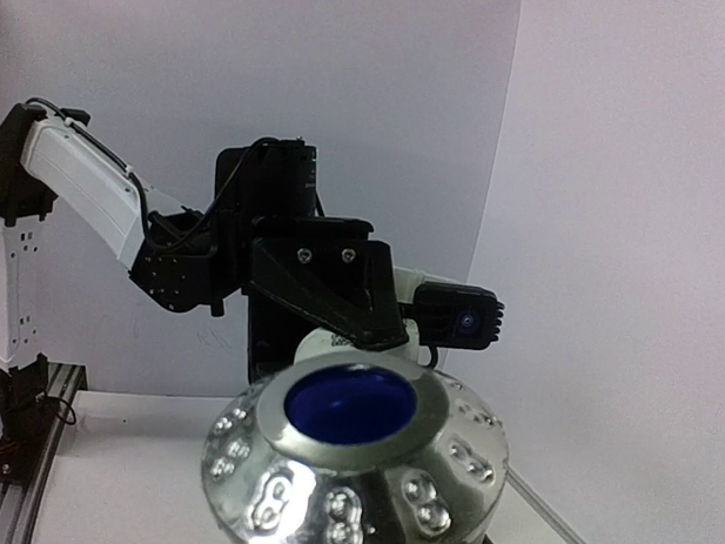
The spot at pixel 327,122: less than 1000 millimeters from camera? Return a boolean.

true

Depth reading at the spot at pixel 489,210? I need it in millimetres.

Around 798 millimeters.

Give me the depth of the spot at pixel 272,193. I need it in millimetres.

It's 259 millimeters away.

How far into the scene is the spot at pixel 140,468, counting from the camera? I need it in millimetres.

Its depth is about 471 millimeters.

Compute the depth of the spot at pixel 609,206 in camera coordinates. I need it in millimetres.

Roughly 532 millimeters.

What's the distance to the spot at pixel 135,35 from the camera position? I need it in millimetres.

The depth is 483 millimeters.

If I drew a straight line from the spot at pixel 489,210 to the spot at pixel 327,122, how long would it be? I need it in millimetres.

Just about 375 millimeters.

Please report the distance between the lens and the spot at pixel 545,53. I need it in millimetres.

Close to 643 millimeters.

